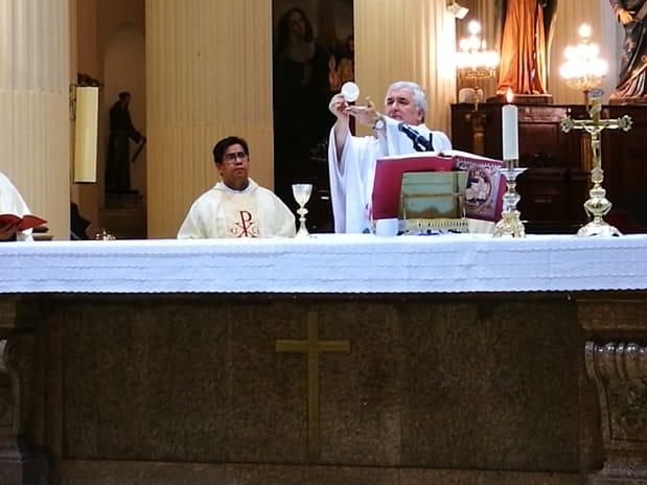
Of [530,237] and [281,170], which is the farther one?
[281,170]

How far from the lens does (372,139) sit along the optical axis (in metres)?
9.59

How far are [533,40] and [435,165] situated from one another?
12.1m

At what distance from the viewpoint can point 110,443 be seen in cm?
865

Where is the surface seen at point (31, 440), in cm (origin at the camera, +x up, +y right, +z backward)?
(-85, -125, -871)

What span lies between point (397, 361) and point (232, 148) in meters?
2.86

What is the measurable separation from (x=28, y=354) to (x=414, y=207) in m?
1.78

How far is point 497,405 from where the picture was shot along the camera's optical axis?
7.97 m

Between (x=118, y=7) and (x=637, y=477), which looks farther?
(x=118, y=7)

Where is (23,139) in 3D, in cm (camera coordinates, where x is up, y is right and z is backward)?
(53, -155, -1038)

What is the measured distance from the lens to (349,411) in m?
8.20

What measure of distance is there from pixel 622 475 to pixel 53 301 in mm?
2613

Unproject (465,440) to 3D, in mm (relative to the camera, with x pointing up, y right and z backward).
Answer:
(-791, 569, -8025)

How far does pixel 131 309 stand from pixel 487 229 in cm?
158

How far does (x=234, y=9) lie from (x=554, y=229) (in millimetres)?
5443

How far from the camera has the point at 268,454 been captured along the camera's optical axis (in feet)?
27.4

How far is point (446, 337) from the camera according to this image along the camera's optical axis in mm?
8052

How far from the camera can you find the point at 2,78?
1029cm

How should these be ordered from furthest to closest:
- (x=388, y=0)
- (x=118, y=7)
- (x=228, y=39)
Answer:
(x=118, y=7), (x=388, y=0), (x=228, y=39)

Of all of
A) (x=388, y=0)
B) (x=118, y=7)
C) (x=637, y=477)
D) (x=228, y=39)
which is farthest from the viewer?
(x=118, y=7)

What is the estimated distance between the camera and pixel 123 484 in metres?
8.61

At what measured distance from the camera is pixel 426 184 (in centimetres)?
839

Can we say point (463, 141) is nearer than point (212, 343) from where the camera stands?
No
